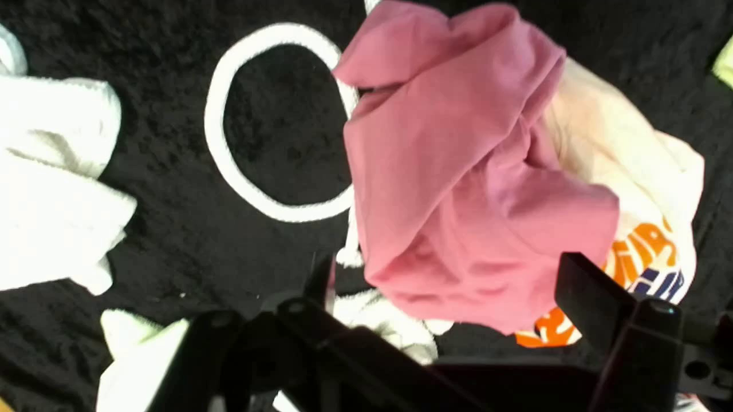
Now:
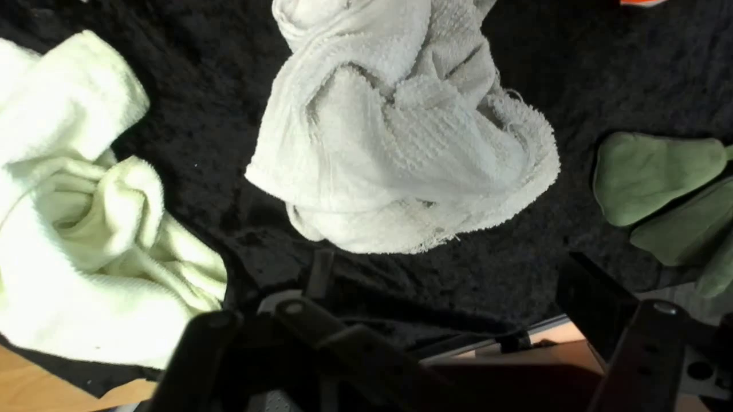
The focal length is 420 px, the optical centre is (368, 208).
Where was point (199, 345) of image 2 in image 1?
on the gripper
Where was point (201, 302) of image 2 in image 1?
out of view
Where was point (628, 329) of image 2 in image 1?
on the gripper
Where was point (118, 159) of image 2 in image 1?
hidden
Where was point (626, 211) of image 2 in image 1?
out of view
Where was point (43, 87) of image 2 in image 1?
[154, 365]
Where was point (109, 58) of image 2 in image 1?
hidden
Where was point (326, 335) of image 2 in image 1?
on the gripper
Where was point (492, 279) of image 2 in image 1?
out of view
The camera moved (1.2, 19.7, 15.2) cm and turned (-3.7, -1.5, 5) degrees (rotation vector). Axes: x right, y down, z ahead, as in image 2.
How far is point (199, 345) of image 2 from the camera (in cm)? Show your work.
Match in image 1: it moves with the camera, so can't triangulate
Estimated depth ≈ 9.8 cm
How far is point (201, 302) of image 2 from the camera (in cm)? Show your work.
Match in image 1: out of view, so can't triangulate
Estimated depth ≈ 32.0 cm
